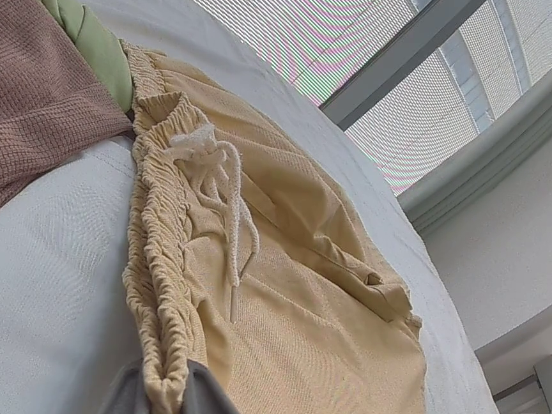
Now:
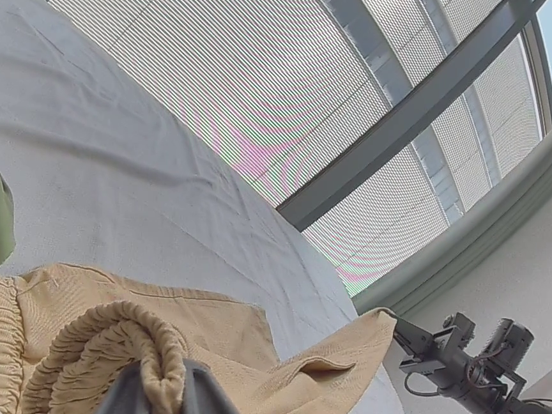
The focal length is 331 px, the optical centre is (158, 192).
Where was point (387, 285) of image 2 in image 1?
[421, 191]
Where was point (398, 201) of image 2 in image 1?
[429, 106]
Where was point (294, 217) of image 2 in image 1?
[332, 119]
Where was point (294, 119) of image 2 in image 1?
[322, 23]
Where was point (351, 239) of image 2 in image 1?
[382, 145]
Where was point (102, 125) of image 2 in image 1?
[152, 21]
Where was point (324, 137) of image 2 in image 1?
[353, 41]
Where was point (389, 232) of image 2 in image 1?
[420, 137]
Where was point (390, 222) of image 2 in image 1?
[420, 128]
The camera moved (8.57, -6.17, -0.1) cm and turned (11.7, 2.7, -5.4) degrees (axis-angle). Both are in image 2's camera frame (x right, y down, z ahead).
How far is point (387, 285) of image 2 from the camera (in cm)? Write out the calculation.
Match in image 1: (421, 191)
Lens distortion: too large to triangulate
Estimated depth ≈ 153.5 cm
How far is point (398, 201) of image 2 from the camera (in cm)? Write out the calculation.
Match in image 1: (429, 106)
Lens distortion: too large to triangulate
Estimated depth ≈ 140.5 cm
